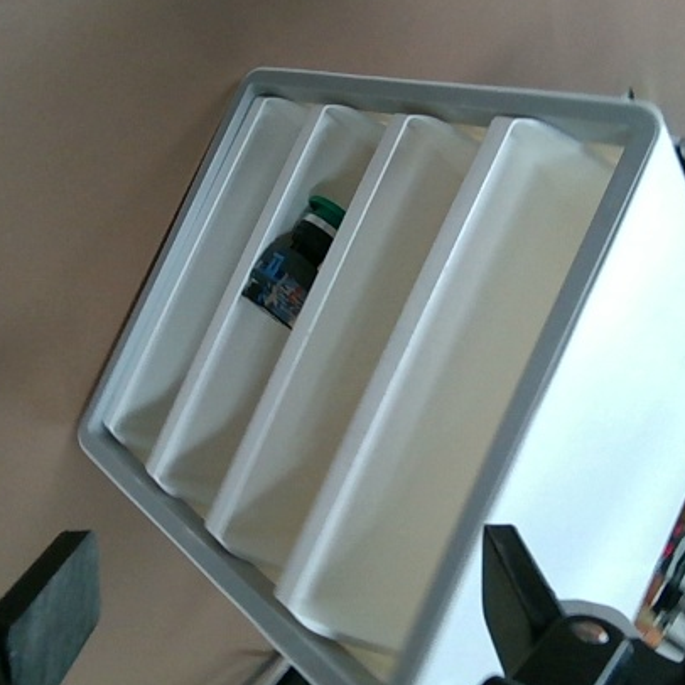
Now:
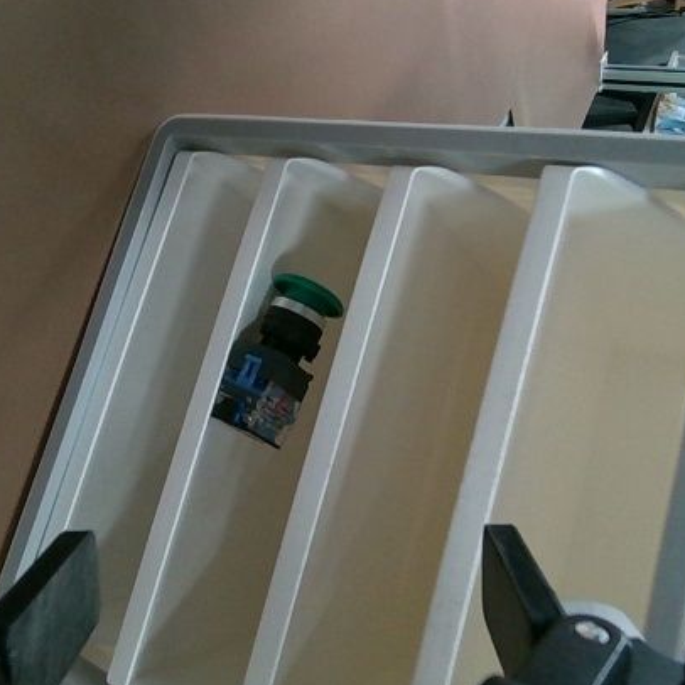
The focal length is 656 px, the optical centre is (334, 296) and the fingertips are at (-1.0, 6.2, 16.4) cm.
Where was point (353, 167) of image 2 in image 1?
[377, 115]
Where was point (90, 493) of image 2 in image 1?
[159, 347]
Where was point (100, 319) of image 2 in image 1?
[180, 222]
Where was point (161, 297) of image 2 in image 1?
[229, 207]
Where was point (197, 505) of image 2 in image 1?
[224, 360]
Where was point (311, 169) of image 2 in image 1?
[345, 115]
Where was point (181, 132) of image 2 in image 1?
[261, 81]
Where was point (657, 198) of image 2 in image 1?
[591, 149]
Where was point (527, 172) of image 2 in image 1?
[493, 124]
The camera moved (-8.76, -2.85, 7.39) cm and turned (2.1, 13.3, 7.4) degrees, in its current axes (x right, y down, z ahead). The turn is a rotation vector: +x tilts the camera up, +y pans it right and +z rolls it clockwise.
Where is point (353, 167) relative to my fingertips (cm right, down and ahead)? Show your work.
Match in image 1: (377, 115)
Lens distortion: small
Corrected for the turn = (377, 115) rotated by (-2.1, -13.3, -7.4) degrees = (202, 144)
Disparity in x = 202 − 353 = -151 px
Pixels from centre = 202 − 334 = -132 px
Depth = (focal length × move right − pixels from centre × move ahead) / disparity = (656 × (-8.76) − (-132) × 7.39) / (-151) = (-5746.56 − (-975.48)) / (-151) = -4771.08 / (-151) = 31.6 cm
Right of the camera = (x − centre x) × depth / focal length = (353 − 334) × 31.6 / 656 = 0.9 cm
Down from the camera = (y − centre y) × depth / focal length = (167 − 296) × 31.6 / 656 = -6.2 cm
From the fingertips = (right, down, depth) − fingertips = (0.9, -6.2, 31.6) − (-1.0, 6.2, 16.4) = (1.9, -12.4, 15.2) cm
Would the fingertips close on that exact spot? no
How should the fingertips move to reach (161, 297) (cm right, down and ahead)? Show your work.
Match in image 1: (229, 207)
Lens distortion: small
Corrected for the turn = (229, 207) rotated by (-2.1, -13.3, -7.4) degrees = (55, 252)
Disparity in x = 55 − 161 = -106 px
Pixels from centre = 55 − 334 = -279 px
Depth = (focal length × move right − pixels from centre × move ahead) / disparity = (656 × (-8.76) − (-279) × 7.39) / (-106) = (-5746.56 − (-2061.81)) / (-106) = -3684.75 / (-106) = 34.8 cm
Right of the camera = (x − centre x) × depth / focal length = (161 − 334) × 34.8 / 656 = -9.2 cm
Down from the camera = (y − centre y) × depth / focal length = (297 − 296) × 34.8 / 656 = 0.1 cm
From the fingertips = (right, down, depth) − fingertips = (-9.2, 0.1, 34.8) − (-1.0, 6.2, 16.4) = (-8.2, -6.1, 18.4) cm
Would the fingertips close on that exact spot? no
